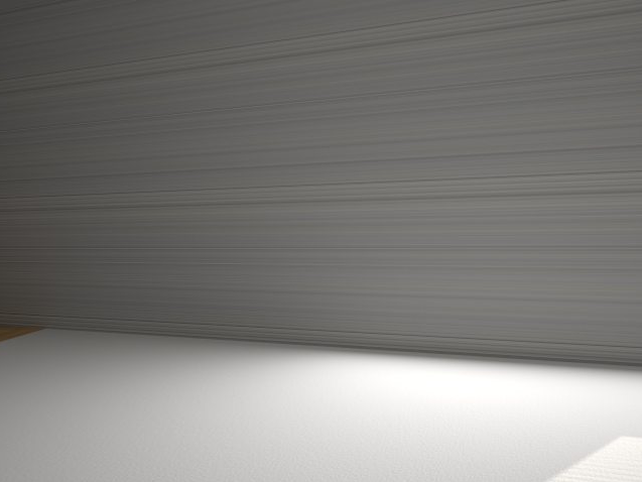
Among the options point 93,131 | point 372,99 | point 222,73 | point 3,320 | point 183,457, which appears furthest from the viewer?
point 3,320

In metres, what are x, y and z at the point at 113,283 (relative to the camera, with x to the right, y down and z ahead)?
(-1.43, 0.30, 6.06)

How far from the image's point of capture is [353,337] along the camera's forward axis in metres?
5.27

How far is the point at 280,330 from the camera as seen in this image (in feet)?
18.0

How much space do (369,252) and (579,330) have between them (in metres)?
1.20

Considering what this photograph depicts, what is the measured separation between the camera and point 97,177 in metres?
6.01

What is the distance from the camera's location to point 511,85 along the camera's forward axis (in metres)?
4.67

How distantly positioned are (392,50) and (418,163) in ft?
2.11

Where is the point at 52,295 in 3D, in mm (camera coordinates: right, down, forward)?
(-1933, 398, 6333)

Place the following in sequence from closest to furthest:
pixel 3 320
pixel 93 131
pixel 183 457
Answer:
pixel 183 457
pixel 93 131
pixel 3 320

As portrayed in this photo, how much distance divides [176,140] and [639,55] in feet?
9.14

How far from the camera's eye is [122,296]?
6037 mm

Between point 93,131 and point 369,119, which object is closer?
point 369,119

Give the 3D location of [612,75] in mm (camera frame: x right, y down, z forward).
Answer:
(1421, -815, 4450)

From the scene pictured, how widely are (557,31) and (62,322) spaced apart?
3.88 meters

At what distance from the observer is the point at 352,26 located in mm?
5032

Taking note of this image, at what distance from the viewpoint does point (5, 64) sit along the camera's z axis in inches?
247

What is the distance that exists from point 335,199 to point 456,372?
1.24 metres

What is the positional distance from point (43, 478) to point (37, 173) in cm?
335

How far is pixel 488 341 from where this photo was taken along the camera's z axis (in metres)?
4.91

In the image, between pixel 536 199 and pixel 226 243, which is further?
pixel 226 243

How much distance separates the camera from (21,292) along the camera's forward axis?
6.47 meters
